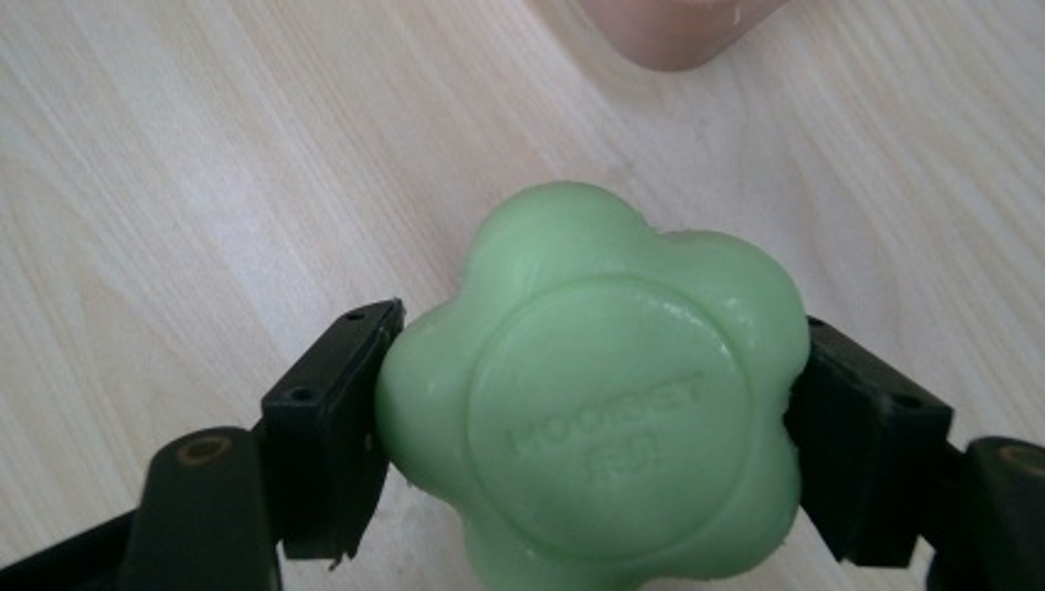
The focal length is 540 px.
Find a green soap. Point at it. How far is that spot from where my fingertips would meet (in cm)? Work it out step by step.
Where the fingertips would meet: at (564, 326), depth ≈ 11.2 cm
Green soap: at (582, 387), depth ≈ 6.7 cm
Ahead = object depth - fingertip depth = 6.7 - 11.2 = -4.5 cm
Right of the fingertips ≈ -0.1 cm
Down from the fingertips ≈ 0.5 cm
Total distance = sqrt(ahead^2 + right^2 + down^2) = sqrt((-4.5)^2 + (-0.1)^2 + 0.5^2) = 4.5 cm
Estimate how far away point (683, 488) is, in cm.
6.9
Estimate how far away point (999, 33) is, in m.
0.153
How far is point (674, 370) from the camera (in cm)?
6.8
